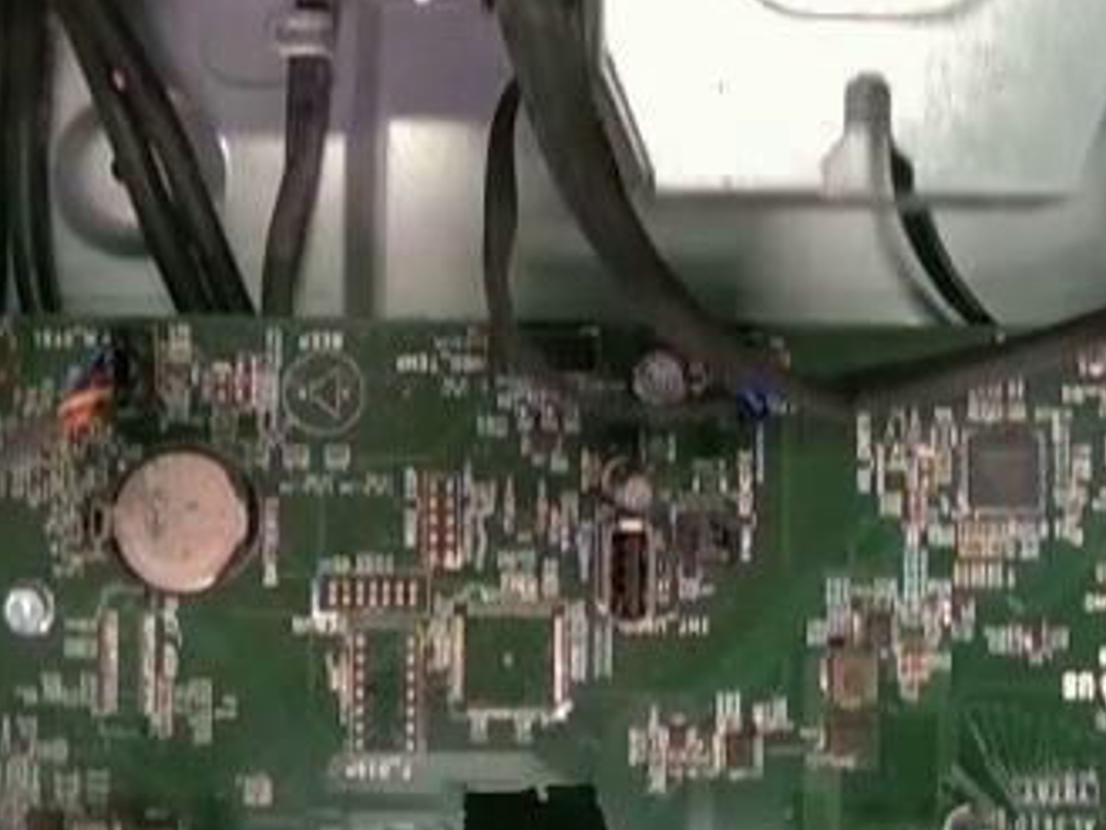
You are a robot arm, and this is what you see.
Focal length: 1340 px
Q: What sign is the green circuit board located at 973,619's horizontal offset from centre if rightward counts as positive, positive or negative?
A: Positive.
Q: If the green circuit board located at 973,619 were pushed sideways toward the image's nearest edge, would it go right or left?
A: Right.
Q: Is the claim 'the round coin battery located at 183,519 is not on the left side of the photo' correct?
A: No.
